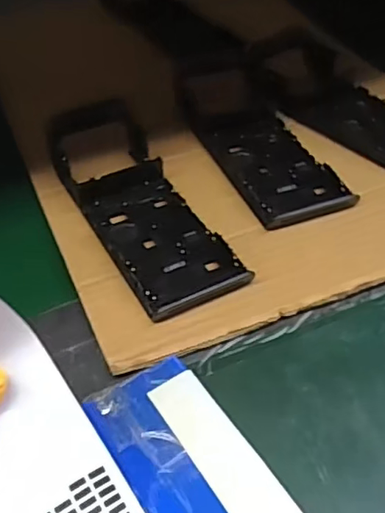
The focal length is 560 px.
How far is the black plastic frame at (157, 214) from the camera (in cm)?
43.0
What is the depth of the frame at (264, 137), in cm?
49.7
